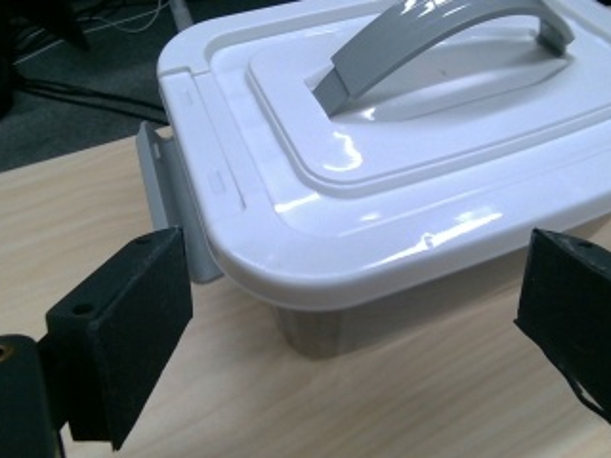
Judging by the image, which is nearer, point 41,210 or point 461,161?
point 461,161

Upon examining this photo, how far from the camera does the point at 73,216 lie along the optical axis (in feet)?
1.017

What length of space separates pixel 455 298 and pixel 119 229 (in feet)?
0.775

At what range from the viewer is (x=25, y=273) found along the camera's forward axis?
0.922 ft

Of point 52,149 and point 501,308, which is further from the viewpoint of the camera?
point 52,149

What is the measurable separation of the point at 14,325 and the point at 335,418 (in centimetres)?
20.4

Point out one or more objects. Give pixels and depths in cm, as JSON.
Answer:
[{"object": "lid", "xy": [449, 144], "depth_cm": 15.8}]

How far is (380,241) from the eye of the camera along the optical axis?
136 mm

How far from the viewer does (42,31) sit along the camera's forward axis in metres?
1.662

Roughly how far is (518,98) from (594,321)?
0.131m

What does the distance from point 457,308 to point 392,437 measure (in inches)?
3.49

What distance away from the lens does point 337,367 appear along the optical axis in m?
0.239

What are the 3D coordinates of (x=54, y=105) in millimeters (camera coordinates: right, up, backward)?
(-850, 418, -1424)

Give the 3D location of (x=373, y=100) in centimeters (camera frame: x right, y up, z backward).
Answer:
(2.8, 5.4, -17.3)

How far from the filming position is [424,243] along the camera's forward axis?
5.31 inches

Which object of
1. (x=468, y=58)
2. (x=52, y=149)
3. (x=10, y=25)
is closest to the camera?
(x=468, y=58)

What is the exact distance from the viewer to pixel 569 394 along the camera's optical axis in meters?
0.227

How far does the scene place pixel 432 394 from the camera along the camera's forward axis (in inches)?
9.03
